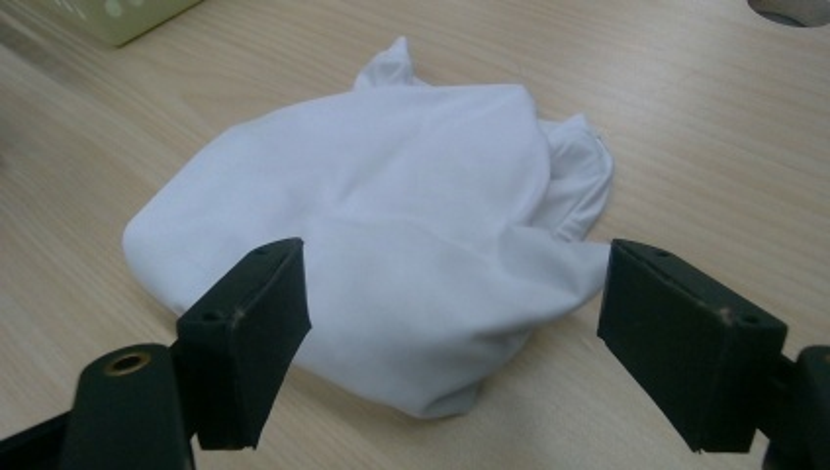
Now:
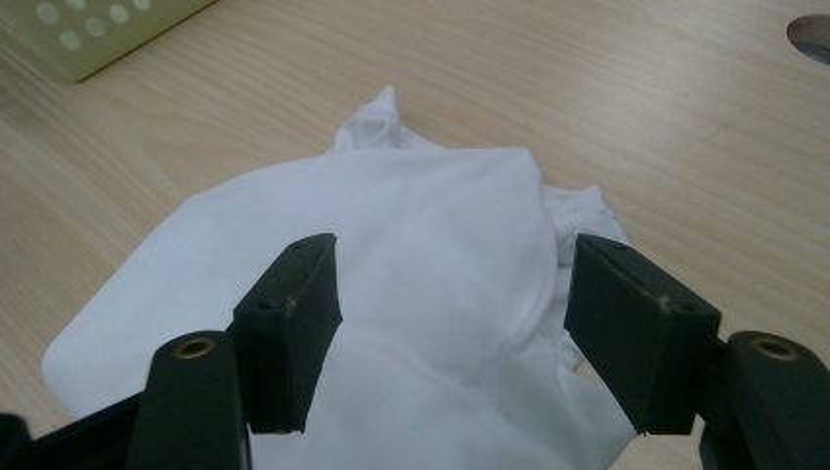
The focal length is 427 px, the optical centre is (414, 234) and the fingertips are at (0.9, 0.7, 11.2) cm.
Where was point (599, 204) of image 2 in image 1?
[585, 126]
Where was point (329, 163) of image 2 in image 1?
[351, 101]
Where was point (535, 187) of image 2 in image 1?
[529, 113]
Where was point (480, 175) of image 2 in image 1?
[481, 105]
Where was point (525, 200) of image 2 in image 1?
[521, 125]
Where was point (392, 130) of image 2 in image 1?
[406, 70]
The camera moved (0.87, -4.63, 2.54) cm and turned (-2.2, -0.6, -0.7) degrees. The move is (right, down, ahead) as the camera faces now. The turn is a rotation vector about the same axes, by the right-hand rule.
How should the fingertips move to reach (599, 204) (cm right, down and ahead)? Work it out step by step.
In image 1: (585, 126)
Lens distortion: small
Without the rotation = (585, 126) rotated by (2.2, 0.6, 0.7) degrees = (593, 110)
Disparity in y = 110 - 204 = -94 px
Pixels from centre = 110 - 234 = -124 px
Depth = (focal length × move down - pixels from centre × move ahead) / disparity = (427 × (-4.63) - (-124) × 2.54) / (-94) = (-1977.01 - (-314.96)) / (-94) = -1662.05 / (-94) = 17.7 cm
Right of the camera = (x - centre x) × depth / focal length = (599 - 414) × 17.7 / 427 = 7.7 cm
Down from the camera = (y - centre y) × depth / focal length = (204 - 234) × 17.7 / 427 = -1.2 cm
Offset = (right, down, depth) - fingertips = (7.7, -1.2, 17.7) - (0.9, 0.7, 11.2) = (6.8, -1.9, 6.5) cm
Would the fingertips close on that exact spot? no
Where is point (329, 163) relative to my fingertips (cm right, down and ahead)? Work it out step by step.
In image 1: (351, 101)
Lens distortion: small
Without the rotation = (351, 101) rotated by (2.2, 0.6, 0.7) degrees = (357, 82)
Disparity in y = 82 - 163 = -81 px
Pixels from centre = 82 - 234 = -152 px
Depth = (focal length × move down - pixels from centre × move ahead) / disparity = (427 × (-4.63) - (-152) × 2.54) / (-81) = (-1977.01 - (-386.08)) / (-81) = -1590.93 / (-81) = 19.6 cm
Right of the camera = (x - centre x) × depth / focal length = (329 - 414) × 19.6 / 427 = -3.9 cm
Down from the camera = (y - centre y) × depth / focal length = (163 - 234) × 19.6 / 427 = -3.3 cm
Offset = (right, down, depth) - fingertips = (-3.9, -3.3, 19.6) - (0.9, 0.7, 11.2) = (-4.8, -4.0, 8.4) cm
Would the fingertips close on that exact spot? no
